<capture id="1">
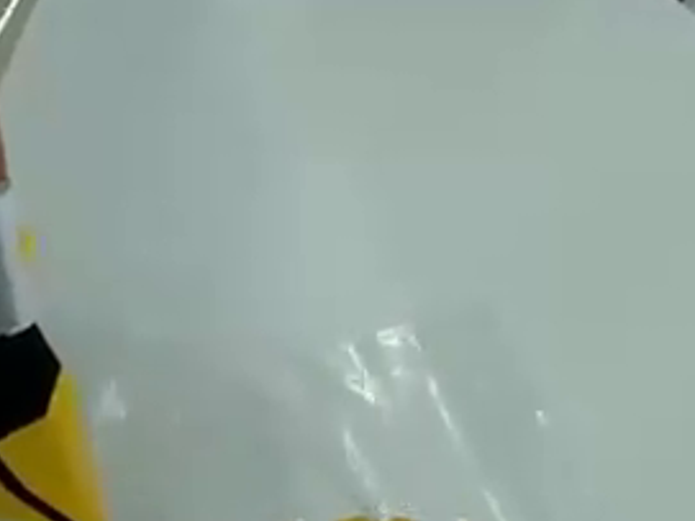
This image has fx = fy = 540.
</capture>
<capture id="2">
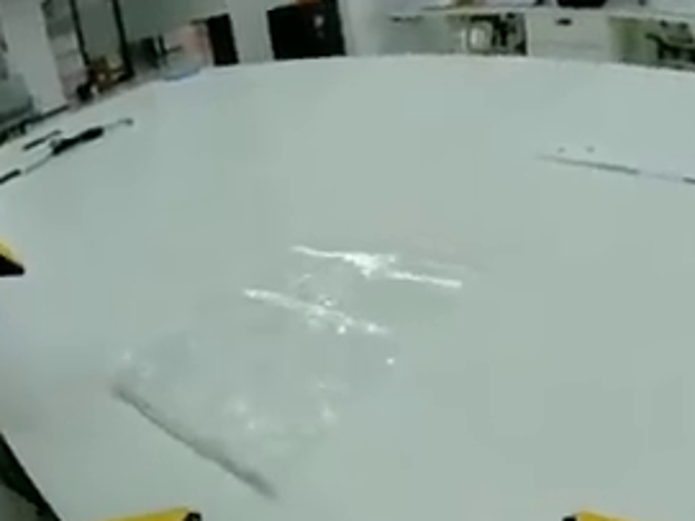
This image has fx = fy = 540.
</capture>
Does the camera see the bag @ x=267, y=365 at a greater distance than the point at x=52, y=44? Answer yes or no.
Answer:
no
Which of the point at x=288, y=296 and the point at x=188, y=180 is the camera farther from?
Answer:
The point at x=188, y=180, it's more distant.
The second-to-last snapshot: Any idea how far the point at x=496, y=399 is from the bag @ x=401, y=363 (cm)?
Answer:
Straight line: 5.5cm.
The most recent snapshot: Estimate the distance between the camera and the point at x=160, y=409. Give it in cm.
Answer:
The camera is 33.2cm from the point at x=160, y=409.
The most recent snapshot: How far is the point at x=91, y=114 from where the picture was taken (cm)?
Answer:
The depth is 151.2cm.
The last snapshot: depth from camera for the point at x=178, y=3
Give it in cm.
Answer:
574.1cm from the camera.
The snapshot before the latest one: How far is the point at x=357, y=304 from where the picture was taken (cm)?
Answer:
Close to 29.8cm.
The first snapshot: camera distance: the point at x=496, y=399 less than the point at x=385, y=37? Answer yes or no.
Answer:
yes
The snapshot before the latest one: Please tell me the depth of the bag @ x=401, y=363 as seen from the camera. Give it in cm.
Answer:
28.0cm.
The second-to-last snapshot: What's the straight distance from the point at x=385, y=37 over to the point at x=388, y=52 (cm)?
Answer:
Close to 3.0cm.
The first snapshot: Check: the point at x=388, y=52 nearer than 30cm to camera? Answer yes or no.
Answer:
no
